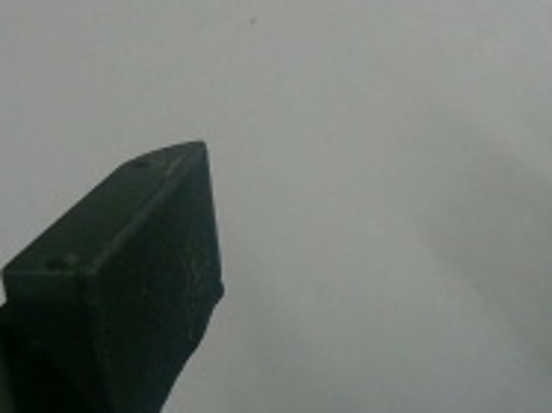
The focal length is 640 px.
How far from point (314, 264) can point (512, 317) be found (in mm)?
50

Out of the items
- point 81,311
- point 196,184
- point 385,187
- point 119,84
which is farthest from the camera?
point 119,84

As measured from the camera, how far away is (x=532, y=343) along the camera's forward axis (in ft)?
0.410

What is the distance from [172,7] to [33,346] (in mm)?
161

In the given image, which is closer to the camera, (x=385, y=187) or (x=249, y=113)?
(x=385, y=187)

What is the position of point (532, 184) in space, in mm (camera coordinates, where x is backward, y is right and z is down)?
(-137, 58, -5)

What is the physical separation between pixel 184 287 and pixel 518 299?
0.073 metres

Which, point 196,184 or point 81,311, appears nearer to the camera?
point 81,311

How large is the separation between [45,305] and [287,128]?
110 mm

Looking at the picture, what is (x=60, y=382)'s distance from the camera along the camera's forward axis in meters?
0.077

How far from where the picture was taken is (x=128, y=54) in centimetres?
21.7

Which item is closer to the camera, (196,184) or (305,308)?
(196,184)

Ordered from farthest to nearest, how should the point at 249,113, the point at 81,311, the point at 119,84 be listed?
the point at 119,84 > the point at 249,113 > the point at 81,311

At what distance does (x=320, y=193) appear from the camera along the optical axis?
16.3cm

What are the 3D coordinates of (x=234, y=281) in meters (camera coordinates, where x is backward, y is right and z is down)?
(-0.166, -0.009, 0.019)

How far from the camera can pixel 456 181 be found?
0.146 metres

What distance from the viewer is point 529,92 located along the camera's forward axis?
0.474ft

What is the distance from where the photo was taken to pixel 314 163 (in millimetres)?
168

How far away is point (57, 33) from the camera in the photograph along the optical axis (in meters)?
0.237

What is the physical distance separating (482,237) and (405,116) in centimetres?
3.9

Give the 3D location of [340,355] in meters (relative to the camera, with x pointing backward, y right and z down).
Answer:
(-0.145, 0.015, 0.034)

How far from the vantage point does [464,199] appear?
0.471 feet
